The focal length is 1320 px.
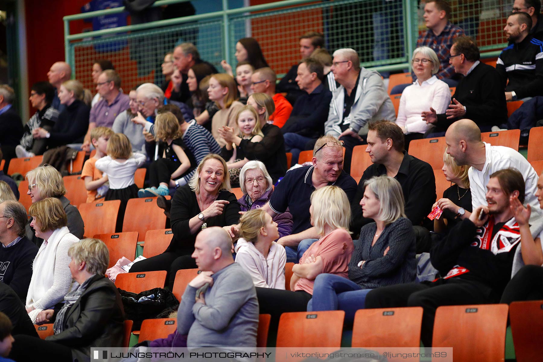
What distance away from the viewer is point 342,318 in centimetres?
609

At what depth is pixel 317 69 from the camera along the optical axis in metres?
12.5

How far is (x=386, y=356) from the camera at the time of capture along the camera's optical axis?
225 inches

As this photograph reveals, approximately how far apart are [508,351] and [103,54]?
11.9m

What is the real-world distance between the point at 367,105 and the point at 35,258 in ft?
11.9

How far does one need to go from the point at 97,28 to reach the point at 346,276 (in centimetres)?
1135

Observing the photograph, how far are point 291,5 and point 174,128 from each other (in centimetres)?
407

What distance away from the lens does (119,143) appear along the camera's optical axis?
38.0ft

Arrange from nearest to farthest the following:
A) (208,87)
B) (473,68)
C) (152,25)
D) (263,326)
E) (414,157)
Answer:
1. (263,326)
2. (414,157)
3. (473,68)
4. (208,87)
5. (152,25)

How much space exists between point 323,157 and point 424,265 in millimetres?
1474

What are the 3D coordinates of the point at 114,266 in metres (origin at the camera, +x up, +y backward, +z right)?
(-0.60, -9.29, -1.10)

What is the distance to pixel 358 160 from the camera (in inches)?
410

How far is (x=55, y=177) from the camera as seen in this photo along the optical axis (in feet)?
32.6

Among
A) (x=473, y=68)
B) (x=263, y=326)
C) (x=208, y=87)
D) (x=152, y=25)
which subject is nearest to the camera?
(x=263, y=326)

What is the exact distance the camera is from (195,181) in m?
8.95

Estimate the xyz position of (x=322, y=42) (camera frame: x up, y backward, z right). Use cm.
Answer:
(149, -1427, 54)

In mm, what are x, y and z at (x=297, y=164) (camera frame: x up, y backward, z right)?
(139, -10984, 219)

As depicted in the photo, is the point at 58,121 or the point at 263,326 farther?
the point at 58,121

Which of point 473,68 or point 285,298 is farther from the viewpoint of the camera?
point 473,68

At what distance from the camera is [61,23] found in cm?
2031

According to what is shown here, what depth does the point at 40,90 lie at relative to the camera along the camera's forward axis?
1548 centimetres

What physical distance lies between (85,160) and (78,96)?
1.36 m

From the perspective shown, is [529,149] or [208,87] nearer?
[529,149]
